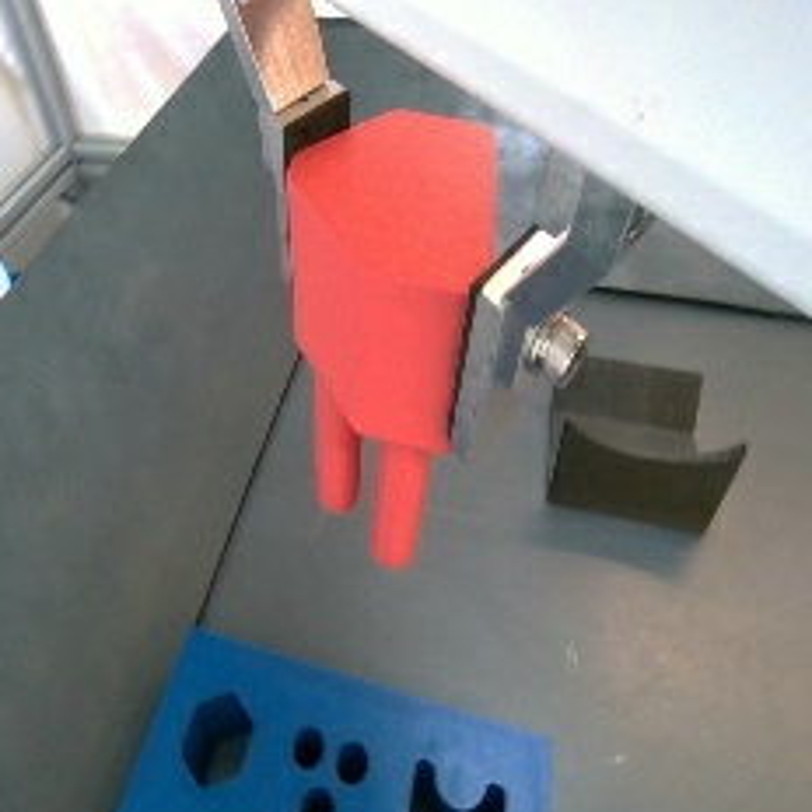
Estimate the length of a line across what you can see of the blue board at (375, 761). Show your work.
True size ~ 23.6 cm
Edge pixels: (138, 761), (551, 761)
Apparent size = 551 - 138 = 413 px
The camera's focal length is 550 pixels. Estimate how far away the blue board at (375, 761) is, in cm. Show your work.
Depth = focal length * true size / apparent size = 550 * 23.6 / 413 = 31.4 cm
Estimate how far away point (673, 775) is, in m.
0.339
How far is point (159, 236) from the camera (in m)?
0.468
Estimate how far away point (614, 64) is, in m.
0.071
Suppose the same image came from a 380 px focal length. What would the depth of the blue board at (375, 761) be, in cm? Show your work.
Depth = focal length * true size / apparent size = 380 * 23.6 / 413 = 21.7 cm
